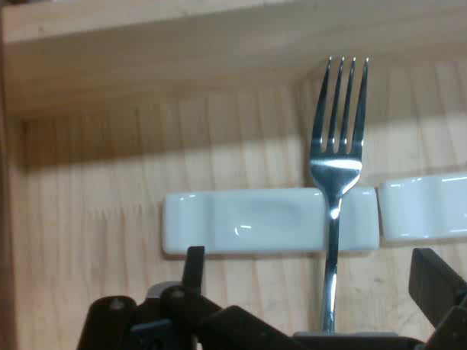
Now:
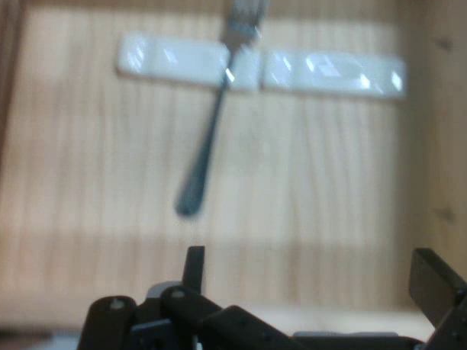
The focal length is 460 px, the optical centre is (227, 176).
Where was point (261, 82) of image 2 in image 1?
[382, 234]
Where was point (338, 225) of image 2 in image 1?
out of view
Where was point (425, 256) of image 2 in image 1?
on the gripper
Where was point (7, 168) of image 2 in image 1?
out of view
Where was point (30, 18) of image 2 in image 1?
[28, 193]
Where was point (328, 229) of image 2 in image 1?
out of view
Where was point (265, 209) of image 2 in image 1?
out of view
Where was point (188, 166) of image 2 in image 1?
out of view
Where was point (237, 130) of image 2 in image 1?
[360, 313]
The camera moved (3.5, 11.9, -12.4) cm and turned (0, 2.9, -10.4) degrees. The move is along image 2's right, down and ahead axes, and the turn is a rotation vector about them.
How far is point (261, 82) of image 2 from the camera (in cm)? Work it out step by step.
Same point in image 1: (382, 234)
Lens distortion: small
Without the rotation = (382, 234) rotated by (0, -2.9, 10.4) degrees = (344, 258)
Shift in y = 258 − 82 = 176 px
Pixels from centre = 258 − 176 = 82 px
Depth = (focal length × move down − pixels from centre × move ahead) / shift = (460 × 11.9 − 82 × (-12.4)) / 176 = (5474 − (-1016.8)) / 176 = 6490.8 / 176 = 36.9 cm
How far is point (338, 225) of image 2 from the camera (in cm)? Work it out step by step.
Same point in image 1: out of view, so can't triangulate
Depth by eye ≈ 35.8 cm
